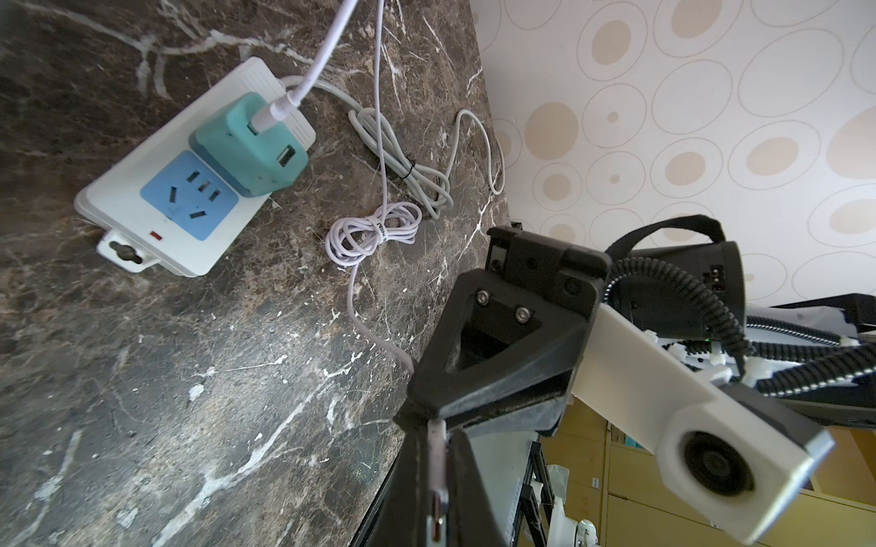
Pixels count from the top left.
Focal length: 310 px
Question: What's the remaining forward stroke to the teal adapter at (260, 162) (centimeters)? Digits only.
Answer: 9.9

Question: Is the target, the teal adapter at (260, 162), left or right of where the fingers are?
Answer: left

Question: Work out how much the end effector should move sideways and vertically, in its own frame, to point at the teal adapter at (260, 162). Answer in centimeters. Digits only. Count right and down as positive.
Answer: -8.8, -6.5

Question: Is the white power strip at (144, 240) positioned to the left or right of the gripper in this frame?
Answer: left

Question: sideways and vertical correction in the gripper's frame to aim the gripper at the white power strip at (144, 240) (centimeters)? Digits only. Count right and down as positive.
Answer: -14.2, -3.4

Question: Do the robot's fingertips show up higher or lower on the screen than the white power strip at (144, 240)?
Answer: lower

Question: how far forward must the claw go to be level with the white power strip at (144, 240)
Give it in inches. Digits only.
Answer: 3.1

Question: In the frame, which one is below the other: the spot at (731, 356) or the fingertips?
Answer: the fingertips

